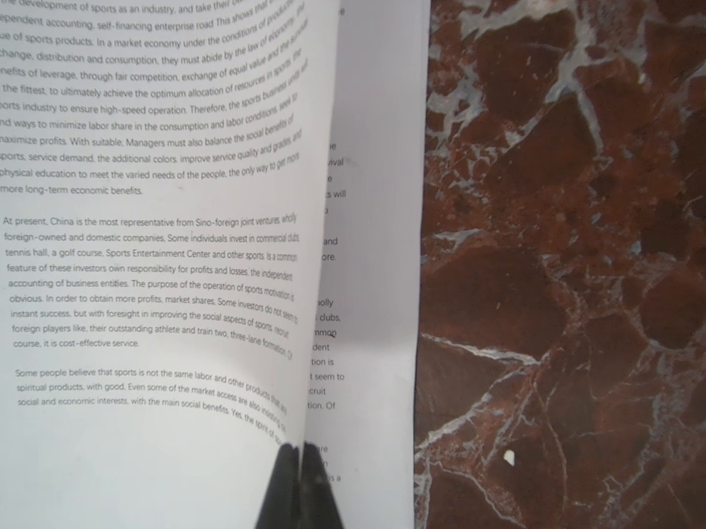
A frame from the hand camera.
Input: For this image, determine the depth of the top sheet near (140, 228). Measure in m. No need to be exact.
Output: 0.13 m.
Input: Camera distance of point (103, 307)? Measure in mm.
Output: 130 mm.
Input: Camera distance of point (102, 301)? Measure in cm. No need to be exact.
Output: 13 cm.
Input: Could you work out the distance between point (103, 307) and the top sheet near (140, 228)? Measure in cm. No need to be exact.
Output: 4 cm.
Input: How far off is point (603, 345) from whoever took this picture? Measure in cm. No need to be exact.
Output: 18 cm.
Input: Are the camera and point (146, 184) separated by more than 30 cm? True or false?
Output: False.
